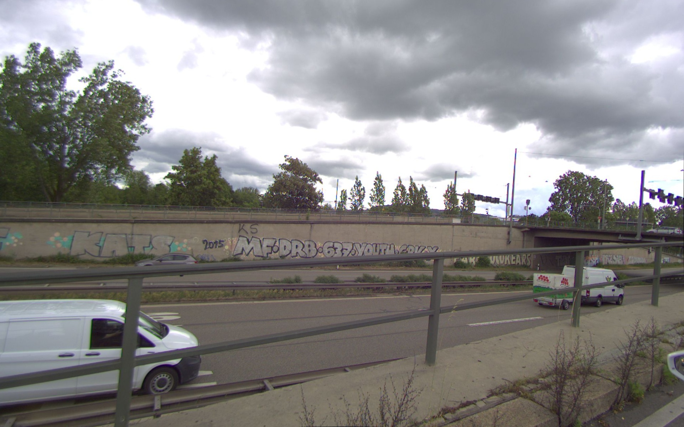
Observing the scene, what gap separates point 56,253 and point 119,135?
15.3 meters

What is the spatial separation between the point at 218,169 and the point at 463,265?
33.9m

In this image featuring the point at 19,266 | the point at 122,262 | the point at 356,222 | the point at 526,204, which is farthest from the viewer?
the point at 526,204

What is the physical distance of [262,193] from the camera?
4745 centimetres

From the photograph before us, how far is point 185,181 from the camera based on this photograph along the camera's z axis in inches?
1568

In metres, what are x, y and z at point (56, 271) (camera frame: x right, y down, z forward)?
(-17.91, 3.33, 21.82)

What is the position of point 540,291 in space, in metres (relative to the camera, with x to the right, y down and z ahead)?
(12.20, 4.52, 21.83)

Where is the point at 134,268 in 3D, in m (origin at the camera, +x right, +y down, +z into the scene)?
(-15.37, 3.66, 25.63)

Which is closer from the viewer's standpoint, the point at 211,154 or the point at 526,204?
the point at 211,154

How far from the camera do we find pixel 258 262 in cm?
3310

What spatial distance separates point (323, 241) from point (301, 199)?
10217 mm

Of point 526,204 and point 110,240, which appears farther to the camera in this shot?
point 526,204

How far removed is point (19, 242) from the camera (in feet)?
82.8

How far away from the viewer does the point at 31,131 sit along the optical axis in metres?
35.0

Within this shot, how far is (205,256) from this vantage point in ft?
88.0

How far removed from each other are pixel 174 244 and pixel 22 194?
22.5 meters

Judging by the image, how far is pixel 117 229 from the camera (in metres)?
28.2

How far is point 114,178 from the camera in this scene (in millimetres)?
42438

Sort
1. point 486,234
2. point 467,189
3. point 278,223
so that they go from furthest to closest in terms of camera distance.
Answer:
point 467,189, point 486,234, point 278,223

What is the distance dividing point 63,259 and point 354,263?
995 inches

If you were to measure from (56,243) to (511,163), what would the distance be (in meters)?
57.1

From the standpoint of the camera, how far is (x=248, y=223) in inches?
1325

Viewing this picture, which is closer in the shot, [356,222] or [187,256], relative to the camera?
[187,256]
